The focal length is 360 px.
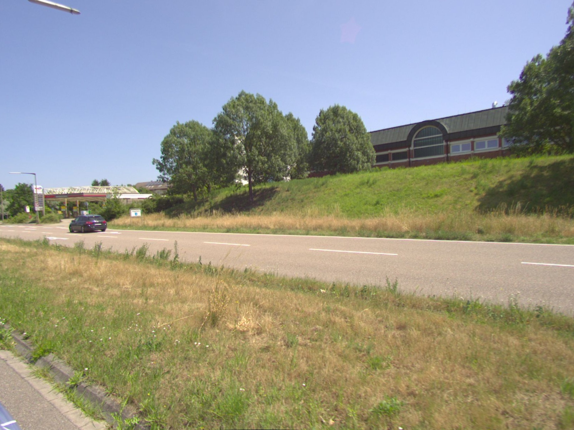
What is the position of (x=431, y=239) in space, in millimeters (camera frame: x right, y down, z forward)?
(5236, 887, 13417)

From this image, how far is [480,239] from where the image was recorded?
12769mm

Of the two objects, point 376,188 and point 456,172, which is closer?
point 456,172

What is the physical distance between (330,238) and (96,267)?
9871 millimetres

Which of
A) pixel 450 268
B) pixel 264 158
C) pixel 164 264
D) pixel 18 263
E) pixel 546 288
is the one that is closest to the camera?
pixel 546 288

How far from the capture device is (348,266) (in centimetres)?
902

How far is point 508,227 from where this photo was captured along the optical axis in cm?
1352

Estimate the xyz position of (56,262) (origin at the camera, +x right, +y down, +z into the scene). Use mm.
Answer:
(-6361, 1275, 9459)

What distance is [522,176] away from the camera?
22.0m

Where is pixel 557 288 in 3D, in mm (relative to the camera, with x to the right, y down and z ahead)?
(4464, 1192, 6243)

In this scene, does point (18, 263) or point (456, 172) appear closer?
point (18, 263)

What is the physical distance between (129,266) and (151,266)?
54cm

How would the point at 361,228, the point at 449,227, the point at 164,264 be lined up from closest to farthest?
1. the point at 164,264
2. the point at 449,227
3. the point at 361,228

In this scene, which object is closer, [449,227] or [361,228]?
[449,227]

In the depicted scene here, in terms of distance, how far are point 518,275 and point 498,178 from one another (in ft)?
59.0

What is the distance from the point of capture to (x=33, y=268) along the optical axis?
9072 mm

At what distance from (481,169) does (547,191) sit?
495 centimetres

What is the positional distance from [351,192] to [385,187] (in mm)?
2724

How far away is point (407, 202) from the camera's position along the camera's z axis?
2393cm

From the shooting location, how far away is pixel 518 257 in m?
9.11

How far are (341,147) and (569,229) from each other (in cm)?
2672

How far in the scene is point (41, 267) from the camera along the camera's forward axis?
8801 mm

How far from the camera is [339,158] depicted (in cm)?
4184
